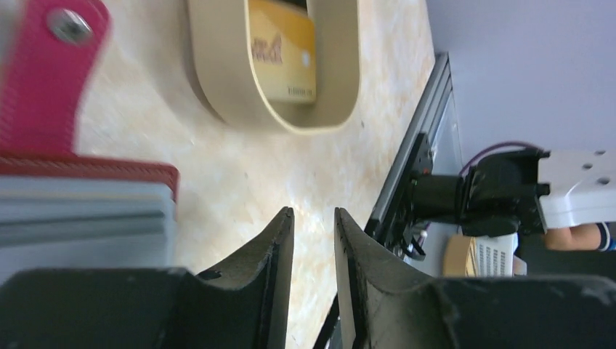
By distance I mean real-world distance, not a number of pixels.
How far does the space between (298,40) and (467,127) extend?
58.1 cm

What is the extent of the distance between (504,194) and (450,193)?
6.2 cm

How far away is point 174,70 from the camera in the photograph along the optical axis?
0.477ft

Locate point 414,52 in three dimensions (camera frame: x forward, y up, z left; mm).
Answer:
(431, 168, -140)

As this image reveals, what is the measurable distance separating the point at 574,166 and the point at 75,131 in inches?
15.08

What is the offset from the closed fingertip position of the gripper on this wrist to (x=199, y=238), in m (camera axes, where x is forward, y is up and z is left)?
(0.013, -0.013, 0.059)

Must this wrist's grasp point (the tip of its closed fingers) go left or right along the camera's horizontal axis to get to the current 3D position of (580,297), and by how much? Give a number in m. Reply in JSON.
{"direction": "right", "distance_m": 0.027}

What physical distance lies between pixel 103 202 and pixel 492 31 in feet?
1.998

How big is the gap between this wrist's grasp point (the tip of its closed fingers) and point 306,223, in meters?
0.093

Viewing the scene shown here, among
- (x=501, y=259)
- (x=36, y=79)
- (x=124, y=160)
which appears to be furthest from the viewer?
(x=501, y=259)

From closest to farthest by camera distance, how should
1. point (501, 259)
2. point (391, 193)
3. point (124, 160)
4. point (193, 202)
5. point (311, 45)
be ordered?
point (124, 160), point (193, 202), point (311, 45), point (391, 193), point (501, 259)

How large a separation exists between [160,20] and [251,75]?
0.172 feet

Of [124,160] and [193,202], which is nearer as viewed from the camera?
[124,160]

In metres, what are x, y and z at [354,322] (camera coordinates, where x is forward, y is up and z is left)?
(0.084, -0.040, -0.011)

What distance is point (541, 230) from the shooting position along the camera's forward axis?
1.037 feet

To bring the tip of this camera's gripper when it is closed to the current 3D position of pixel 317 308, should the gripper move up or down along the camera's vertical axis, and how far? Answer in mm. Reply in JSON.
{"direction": "down", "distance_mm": 91}

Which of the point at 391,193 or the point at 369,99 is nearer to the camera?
the point at 369,99

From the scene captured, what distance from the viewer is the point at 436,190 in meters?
0.376

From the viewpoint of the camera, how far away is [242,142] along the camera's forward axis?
7.18 inches

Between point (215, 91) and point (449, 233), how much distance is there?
59.0 cm

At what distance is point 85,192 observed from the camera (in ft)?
0.357

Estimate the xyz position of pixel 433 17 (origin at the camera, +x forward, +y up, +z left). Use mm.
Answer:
(545, 276, -210)

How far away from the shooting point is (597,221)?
0.953 ft

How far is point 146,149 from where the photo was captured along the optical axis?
0.137m

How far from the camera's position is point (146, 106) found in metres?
0.136

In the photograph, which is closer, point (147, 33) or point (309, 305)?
point (147, 33)

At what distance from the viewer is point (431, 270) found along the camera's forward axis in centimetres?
52.5
